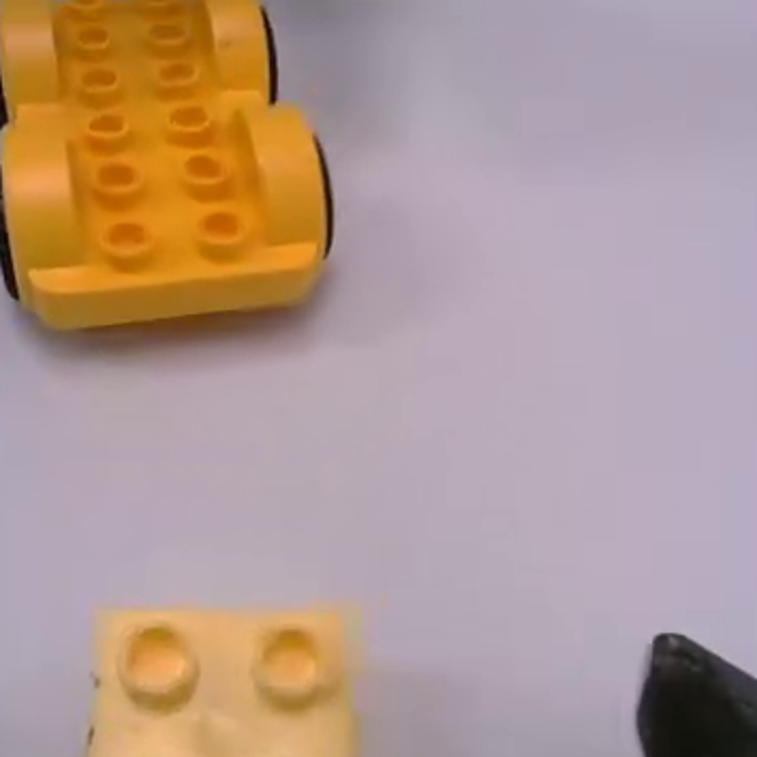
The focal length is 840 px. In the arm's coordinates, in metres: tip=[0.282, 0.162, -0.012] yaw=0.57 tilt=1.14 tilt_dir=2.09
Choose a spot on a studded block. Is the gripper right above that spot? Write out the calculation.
Studded block: at (223, 743)
Where the gripper would land: (280, 705)
Offset right in the picture: about -0.006 m
Offset up in the picture: about -0.004 m
Picture right, in the arm's axes = (cos(yaw), sin(yaw)) = (cos(0.57), sin(0.57)) = (0.842, 0.540)
Picture up, in the arm's axes = (-sin(yaw), cos(yaw)) = (-0.540, 0.842)
Move = offset right * picture right + offset up * picture up = -0.006 * (0.842, 0.540) + (-0.004) * (-0.540, 0.842) = (-0.003, -0.007) m
New position = tip + move = (0.282, 0.162) + (-0.003, -0.007) = (0.279, 0.155) m
Distance to move = sqrt((-0.003)^2 + (-0.007)^2) = 0.008 m
Lined up (within 0.02 m)? 0.008 < 0.02, so yes
